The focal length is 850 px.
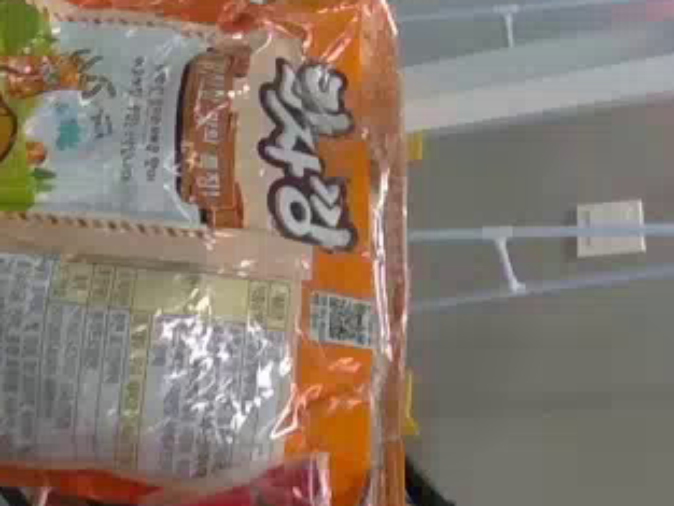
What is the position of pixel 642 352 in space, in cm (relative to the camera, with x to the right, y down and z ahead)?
(50.6, 16.7, 143.8)

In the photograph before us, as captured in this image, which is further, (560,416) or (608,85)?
(560,416)

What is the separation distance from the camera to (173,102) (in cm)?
22.5

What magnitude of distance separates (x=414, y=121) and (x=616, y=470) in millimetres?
1537

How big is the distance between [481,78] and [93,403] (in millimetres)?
155

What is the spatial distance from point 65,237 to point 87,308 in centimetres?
2.0

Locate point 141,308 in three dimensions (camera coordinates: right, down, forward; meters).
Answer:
(-0.048, 0.014, 0.203)

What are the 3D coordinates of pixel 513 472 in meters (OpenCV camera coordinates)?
(0.356, 0.447, 1.712)

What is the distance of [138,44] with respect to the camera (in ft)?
0.761

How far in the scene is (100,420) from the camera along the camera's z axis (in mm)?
197

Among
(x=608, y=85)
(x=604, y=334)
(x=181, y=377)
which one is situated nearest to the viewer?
(x=181, y=377)

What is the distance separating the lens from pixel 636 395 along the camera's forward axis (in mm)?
1426

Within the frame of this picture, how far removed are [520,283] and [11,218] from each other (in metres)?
1.425

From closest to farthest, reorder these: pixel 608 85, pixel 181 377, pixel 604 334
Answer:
pixel 181 377, pixel 608 85, pixel 604 334

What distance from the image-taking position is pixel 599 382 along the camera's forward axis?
4.740 ft

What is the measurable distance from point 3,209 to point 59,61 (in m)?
0.044

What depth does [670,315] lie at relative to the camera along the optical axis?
4.734 feet

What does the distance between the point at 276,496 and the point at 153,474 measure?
3.3cm

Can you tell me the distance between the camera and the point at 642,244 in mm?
1522

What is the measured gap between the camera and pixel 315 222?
0.223 meters

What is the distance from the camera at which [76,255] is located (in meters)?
0.207

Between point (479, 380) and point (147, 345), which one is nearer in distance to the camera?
point (147, 345)

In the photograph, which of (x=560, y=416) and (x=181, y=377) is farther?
(x=560, y=416)
